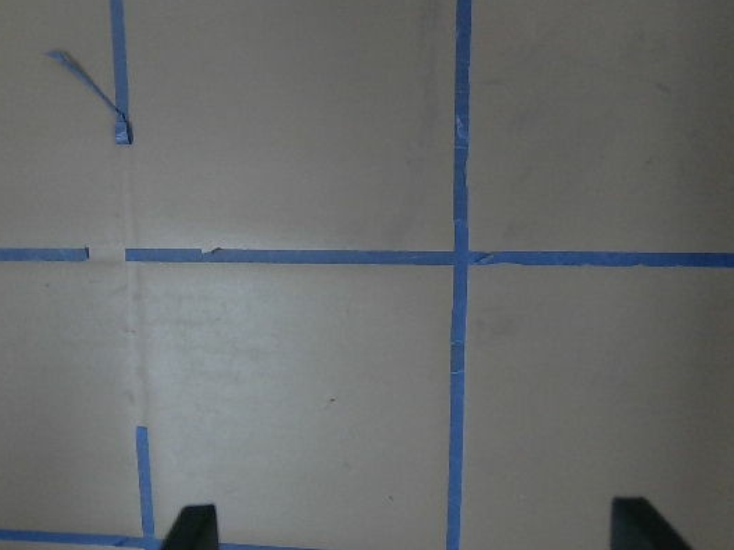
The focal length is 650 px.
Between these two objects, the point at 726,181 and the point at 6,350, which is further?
the point at 6,350

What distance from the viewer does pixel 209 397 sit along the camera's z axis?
49.5 centimetres

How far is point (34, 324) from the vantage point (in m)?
0.501

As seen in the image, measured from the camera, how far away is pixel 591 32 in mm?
420

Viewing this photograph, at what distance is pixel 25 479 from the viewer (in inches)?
20.60

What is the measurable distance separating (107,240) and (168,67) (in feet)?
0.444

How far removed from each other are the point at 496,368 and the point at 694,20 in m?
0.262

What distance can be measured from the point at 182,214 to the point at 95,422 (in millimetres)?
185

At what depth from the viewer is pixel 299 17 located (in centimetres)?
43.9

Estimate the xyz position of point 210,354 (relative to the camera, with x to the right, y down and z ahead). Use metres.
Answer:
(-0.119, 0.061, 0.489)

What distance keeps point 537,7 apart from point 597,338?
0.227 m

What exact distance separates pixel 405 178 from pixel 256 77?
12.5 cm

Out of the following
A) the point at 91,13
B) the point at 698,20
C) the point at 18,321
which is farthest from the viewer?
the point at 18,321

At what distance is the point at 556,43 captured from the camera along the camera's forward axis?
16.68 inches

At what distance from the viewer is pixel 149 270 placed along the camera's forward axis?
0.482 m

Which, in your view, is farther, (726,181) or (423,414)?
(423,414)

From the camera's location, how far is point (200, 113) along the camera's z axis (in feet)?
1.503

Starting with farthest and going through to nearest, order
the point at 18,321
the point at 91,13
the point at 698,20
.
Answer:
1. the point at 18,321
2. the point at 91,13
3. the point at 698,20

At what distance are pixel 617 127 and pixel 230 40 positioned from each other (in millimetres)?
268

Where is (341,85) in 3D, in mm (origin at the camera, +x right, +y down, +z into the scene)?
(-18, -130, 444)

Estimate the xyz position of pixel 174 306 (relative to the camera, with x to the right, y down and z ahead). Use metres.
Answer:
(-0.145, 0.024, 0.485)

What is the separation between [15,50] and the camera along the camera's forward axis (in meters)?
0.465

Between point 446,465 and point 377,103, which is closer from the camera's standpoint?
point 377,103
